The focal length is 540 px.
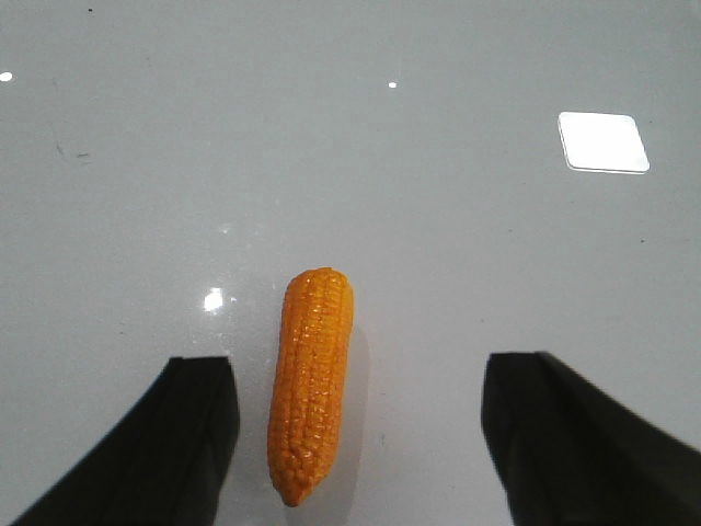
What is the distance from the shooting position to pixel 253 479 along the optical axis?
30.7 cm

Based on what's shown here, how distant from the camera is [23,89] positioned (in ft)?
1.640

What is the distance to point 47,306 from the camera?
1.203 ft

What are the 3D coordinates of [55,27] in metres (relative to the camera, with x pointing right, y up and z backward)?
(-0.300, 0.228, -0.559)

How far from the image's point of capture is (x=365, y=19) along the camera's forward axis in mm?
579

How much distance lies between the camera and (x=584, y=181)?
444mm

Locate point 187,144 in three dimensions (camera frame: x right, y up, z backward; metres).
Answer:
(-0.136, 0.091, -0.462)

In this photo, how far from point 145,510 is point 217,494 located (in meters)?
0.029

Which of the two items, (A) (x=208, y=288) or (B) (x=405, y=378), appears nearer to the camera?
(B) (x=405, y=378)

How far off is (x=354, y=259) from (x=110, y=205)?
0.195 m

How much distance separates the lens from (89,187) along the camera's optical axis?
1.412 feet

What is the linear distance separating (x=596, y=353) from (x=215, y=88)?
390 millimetres

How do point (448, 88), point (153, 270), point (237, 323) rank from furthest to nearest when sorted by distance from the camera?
point (448, 88), point (153, 270), point (237, 323)

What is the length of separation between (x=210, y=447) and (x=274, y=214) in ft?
1.090

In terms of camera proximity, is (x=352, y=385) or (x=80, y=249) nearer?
(x=352, y=385)

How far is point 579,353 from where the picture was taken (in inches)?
13.96

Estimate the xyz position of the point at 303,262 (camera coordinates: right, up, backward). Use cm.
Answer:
(-3.1, -0.9, -39.3)

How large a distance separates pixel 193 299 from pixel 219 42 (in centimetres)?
30.3

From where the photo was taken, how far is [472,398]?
335 millimetres

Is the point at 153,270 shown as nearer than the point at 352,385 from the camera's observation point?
No

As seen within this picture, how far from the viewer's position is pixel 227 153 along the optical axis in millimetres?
456

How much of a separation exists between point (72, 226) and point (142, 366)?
0.135 meters

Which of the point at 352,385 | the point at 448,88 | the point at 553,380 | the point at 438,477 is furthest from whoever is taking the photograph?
the point at 448,88
